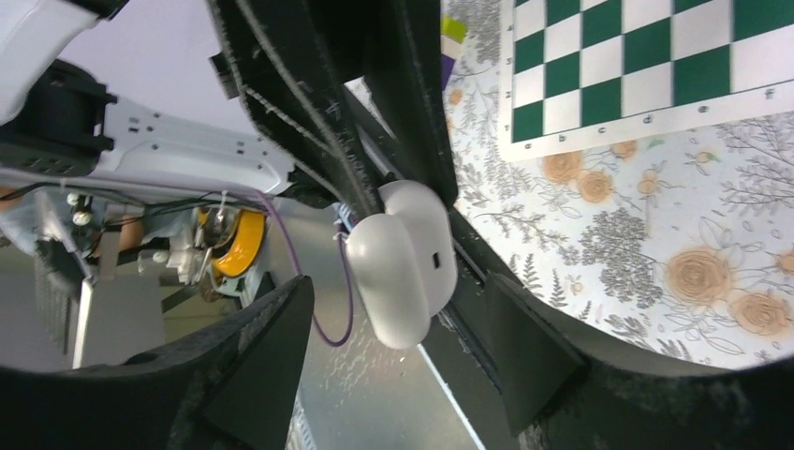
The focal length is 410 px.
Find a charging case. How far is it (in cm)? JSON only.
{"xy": [401, 253], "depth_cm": 14.5}
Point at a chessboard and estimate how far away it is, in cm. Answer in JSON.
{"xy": [624, 69], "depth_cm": 34.4}
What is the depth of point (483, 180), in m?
0.455
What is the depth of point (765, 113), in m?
0.270
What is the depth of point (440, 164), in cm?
15.6
